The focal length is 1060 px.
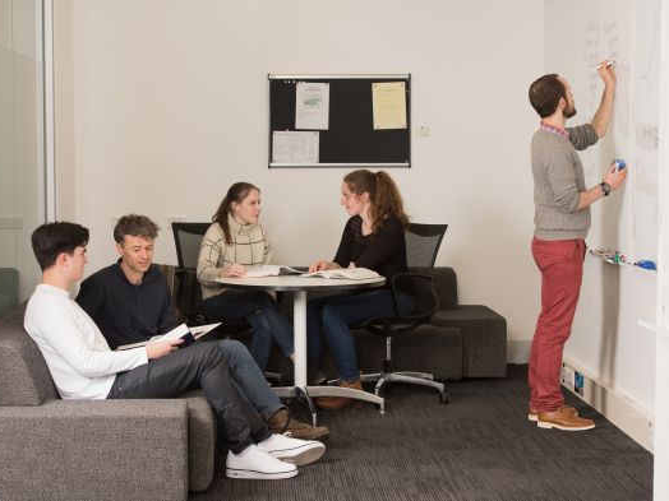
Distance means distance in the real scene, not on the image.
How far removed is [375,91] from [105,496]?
3587 mm

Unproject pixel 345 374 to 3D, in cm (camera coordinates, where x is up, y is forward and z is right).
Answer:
(-64, 543, 6)

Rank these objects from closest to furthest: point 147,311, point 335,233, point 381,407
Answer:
point 147,311 < point 381,407 < point 335,233

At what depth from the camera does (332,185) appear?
6.51 meters

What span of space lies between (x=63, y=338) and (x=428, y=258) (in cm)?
249

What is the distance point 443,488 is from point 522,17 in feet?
11.6

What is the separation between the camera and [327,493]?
394cm

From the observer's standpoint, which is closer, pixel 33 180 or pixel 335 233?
pixel 33 180

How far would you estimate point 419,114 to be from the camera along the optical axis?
6525 millimetres

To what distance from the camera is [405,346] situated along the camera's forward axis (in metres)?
5.96

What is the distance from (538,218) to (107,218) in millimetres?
2835

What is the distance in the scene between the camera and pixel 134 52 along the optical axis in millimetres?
6426

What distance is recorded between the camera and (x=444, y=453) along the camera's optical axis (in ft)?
14.7

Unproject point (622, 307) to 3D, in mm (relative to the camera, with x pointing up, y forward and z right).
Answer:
(-268, 4935, 1343)

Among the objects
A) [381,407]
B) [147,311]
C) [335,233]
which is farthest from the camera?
[335,233]

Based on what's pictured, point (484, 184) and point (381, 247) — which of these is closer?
point (381, 247)

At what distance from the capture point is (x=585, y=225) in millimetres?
4730

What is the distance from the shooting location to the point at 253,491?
3970mm

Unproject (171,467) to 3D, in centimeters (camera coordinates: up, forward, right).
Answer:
(-74, 361, -56)

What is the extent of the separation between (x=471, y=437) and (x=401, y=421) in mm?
429

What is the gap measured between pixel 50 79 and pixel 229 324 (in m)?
1.69

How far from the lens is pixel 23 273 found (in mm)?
4756
